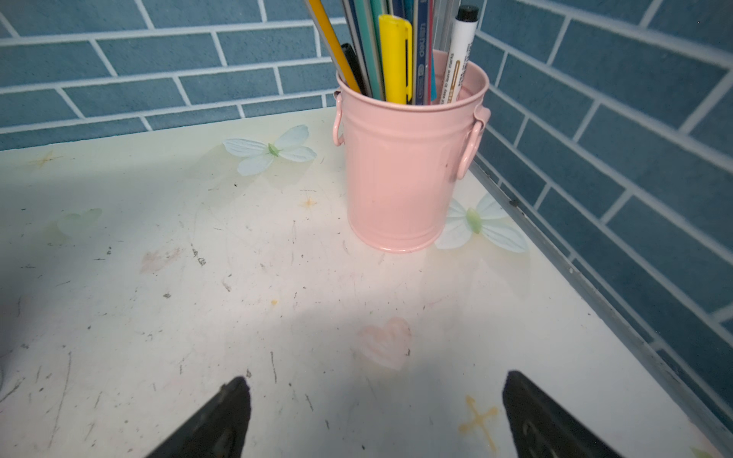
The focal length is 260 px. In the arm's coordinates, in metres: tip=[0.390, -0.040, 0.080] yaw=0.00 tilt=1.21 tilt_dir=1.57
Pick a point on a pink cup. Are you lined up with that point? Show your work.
Pink cup: pixel (401, 178)
Going straight down, the gripper lands at: (370, 423)
Offset right in the image ≈ 0.020 m
Offset up in the image ≈ 0.116 m
Image right, in the arm's axes = (cos(yaw), sin(yaw)) = (cos(0.00), sin(0.00)) = (1.000, 0.000)
Image up, in the arm's axes = (-sin(yaw), cos(yaw)) = (0.000, 1.000)
Move = offset right · image right + offset up · image up = 0.020 · (1.000, 0.000) + 0.116 · (0.000, 1.000) = (0.020, 0.116) m
Goal = tip + move = (0.390, -0.040) + (0.020, 0.116) = (0.410, 0.076) m
Distance to move = √(0.020² + 0.116²) = 0.118 m
Lined up (within 0.02 m)? 0.118 ≥ 0.02, so no
